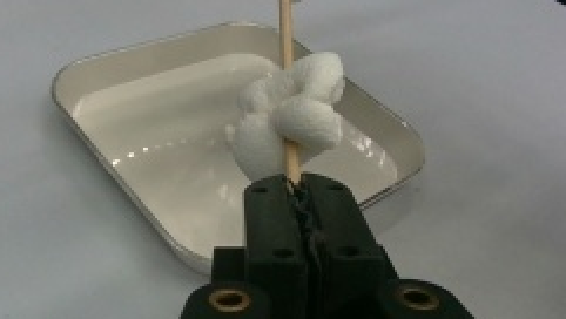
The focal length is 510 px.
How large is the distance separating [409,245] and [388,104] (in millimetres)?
113

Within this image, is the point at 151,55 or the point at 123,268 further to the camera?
the point at 151,55

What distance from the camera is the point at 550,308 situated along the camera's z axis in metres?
0.233

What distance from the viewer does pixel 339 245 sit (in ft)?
0.270

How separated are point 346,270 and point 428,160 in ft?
0.747

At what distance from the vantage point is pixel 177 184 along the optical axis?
236 mm

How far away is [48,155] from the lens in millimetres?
234

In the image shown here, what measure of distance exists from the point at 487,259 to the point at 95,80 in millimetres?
217

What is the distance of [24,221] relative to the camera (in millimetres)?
203

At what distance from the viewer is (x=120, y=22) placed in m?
0.332

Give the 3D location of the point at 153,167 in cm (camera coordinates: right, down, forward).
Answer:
(-6.2, 0.4, 24.0)

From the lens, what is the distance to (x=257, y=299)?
7.1 cm

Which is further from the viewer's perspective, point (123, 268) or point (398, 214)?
point (398, 214)

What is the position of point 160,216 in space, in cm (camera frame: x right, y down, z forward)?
(-5.4, 2.5, 21.8)

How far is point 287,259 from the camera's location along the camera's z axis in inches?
3.09

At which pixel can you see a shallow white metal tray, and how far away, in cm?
(99,80), 27.0 cm

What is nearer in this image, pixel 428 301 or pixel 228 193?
pixel 428 301

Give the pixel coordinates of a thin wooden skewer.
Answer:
(285,8)

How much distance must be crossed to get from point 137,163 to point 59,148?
0.038 m
